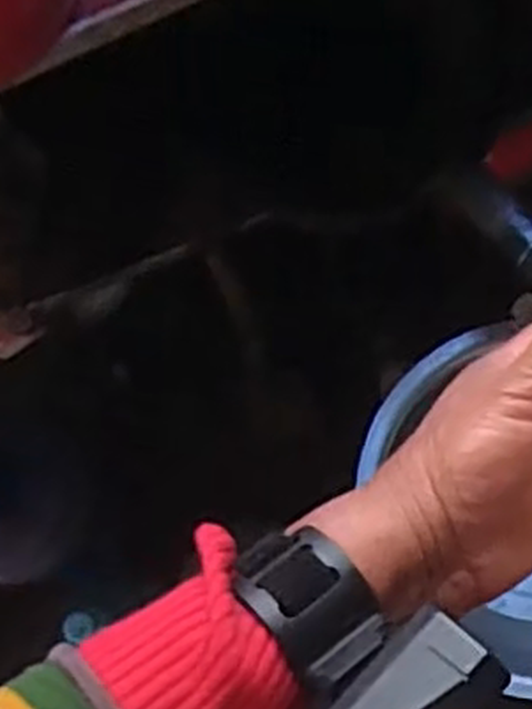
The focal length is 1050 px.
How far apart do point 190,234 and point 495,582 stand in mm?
627

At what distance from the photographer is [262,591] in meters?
0.333

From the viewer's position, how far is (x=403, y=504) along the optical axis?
35.2 cm

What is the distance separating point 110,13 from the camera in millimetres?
601

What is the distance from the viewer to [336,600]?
1.092ft

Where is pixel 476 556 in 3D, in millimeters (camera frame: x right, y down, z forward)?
(74, 71, 356)

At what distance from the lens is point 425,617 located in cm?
32.2

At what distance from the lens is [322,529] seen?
0.349 m

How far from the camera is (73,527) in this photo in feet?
3.288

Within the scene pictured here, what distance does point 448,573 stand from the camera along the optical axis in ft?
1.160

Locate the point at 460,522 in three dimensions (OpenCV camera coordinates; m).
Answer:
(0.066, 0.057, 0.350)

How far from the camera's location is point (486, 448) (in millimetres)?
349

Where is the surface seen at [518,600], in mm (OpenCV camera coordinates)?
(213, 207, 849)
